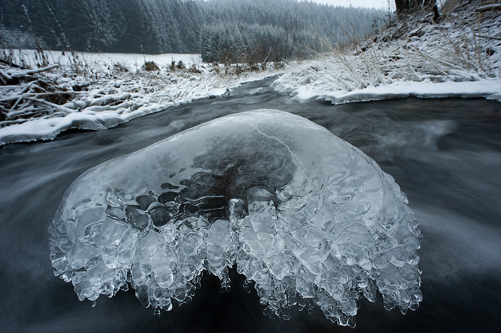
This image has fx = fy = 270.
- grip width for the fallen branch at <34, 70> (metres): 0.064
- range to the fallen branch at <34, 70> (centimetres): 451.5
